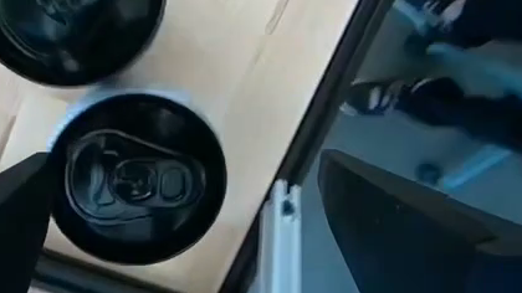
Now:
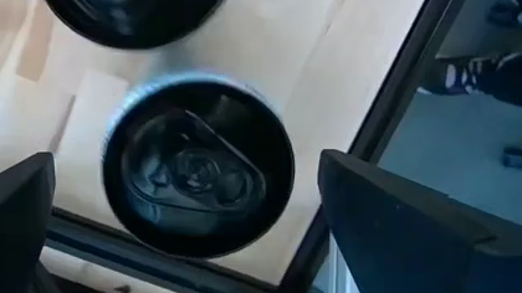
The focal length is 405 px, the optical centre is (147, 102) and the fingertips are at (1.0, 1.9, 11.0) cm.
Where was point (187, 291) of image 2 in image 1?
out of view
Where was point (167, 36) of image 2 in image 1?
[101, 71]
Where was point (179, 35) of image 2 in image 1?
[114, 69]
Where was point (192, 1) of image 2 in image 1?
[124, 38]
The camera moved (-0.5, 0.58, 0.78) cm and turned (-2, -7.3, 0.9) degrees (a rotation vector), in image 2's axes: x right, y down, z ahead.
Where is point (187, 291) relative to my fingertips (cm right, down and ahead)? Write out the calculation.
In image 1: out of view, so can't triangulate
Depth ≈ 29.6 cm
Right of the camera = (x − centre x) × depth ÷ focal length = (187 − 147) × 29.6 ÷ 405 = 2.9 cm
Down from the camera = (y − centre y) × depth ÷ focal length = (291 − 102) × 29.6 ÷ 405 = 13.8 cm
From the fingertips = (right, down, depth) − fingertips = (2.9, 13.8, 29.6) − (1.0, 1.9, 11.0) = (1.9, 11.9, 18.6) cm
Would closing now pinch that exact spot? no
